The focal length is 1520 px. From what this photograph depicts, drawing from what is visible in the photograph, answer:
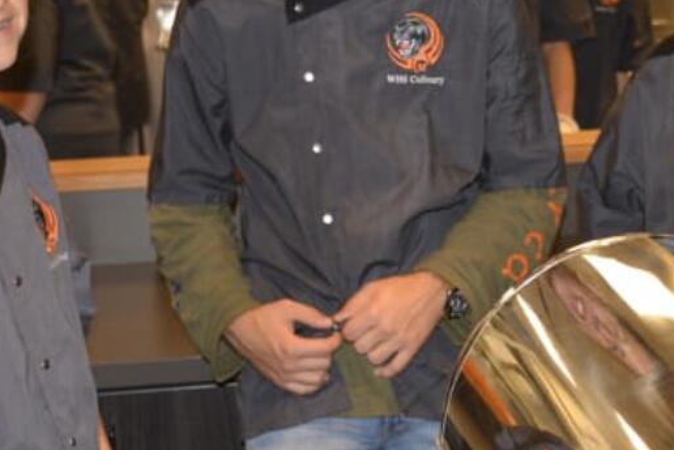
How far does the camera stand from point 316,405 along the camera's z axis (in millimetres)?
1790

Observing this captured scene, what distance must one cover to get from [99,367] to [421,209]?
605 millimetres

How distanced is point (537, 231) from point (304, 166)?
0.29 meters

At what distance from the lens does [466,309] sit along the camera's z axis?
69.7 inches

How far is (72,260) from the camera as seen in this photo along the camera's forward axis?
1.70m

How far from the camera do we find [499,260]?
1.79 m

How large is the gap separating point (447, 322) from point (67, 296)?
0.46m

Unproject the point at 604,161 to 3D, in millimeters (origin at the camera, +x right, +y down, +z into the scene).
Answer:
(324, -78, 1825)

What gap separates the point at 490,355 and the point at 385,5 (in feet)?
2.98

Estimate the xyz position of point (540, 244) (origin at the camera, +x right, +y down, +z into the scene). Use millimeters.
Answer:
(248, 24, 1843)

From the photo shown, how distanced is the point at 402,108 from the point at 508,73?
143 millimetres

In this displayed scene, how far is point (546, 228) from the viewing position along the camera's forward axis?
1.85 m

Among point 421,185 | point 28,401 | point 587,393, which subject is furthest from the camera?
point 421,185

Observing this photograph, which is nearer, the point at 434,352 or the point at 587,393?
the point at 587,393

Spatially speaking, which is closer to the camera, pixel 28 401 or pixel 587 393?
pixel 587 393

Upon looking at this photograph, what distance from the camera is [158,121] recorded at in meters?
1.93

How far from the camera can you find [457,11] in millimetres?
1832

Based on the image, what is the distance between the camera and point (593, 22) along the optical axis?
409 centimetres

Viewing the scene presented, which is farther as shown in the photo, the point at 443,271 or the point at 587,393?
the point at 443,271

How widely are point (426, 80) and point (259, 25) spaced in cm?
21

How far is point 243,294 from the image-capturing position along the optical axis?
1.81 metres

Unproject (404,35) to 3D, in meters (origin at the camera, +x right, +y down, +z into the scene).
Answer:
(0.08, -0.23, 1.82)

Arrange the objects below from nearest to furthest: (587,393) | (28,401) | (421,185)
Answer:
(587,393), (28,401), (421,185)
